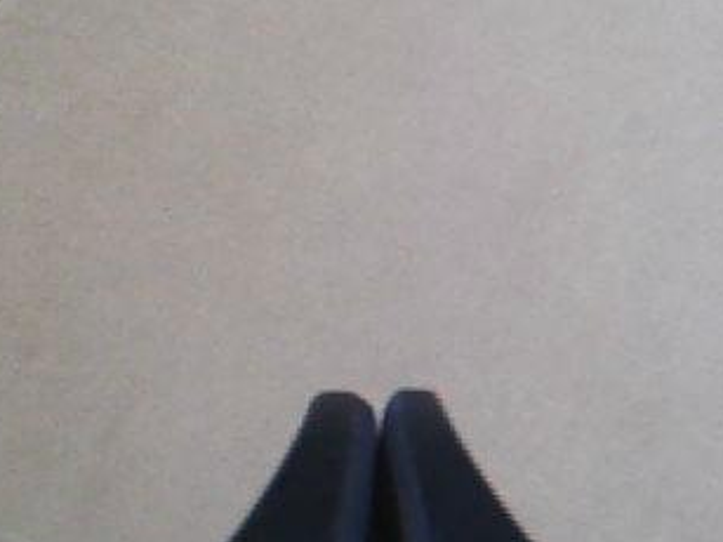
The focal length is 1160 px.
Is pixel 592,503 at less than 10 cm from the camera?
no
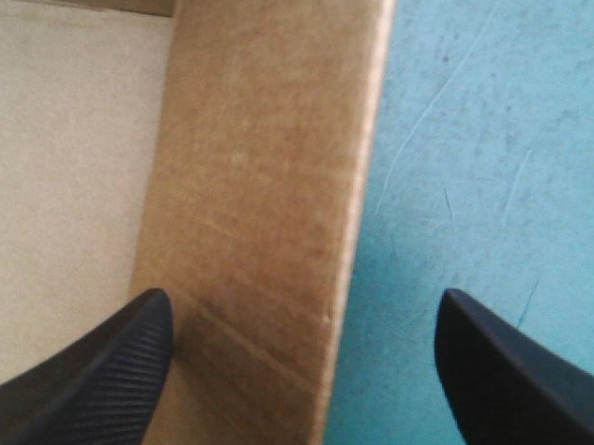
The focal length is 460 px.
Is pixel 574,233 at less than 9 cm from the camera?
no
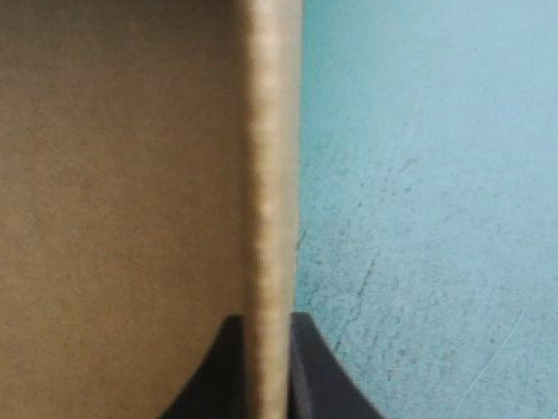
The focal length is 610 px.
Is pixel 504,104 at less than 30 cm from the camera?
no
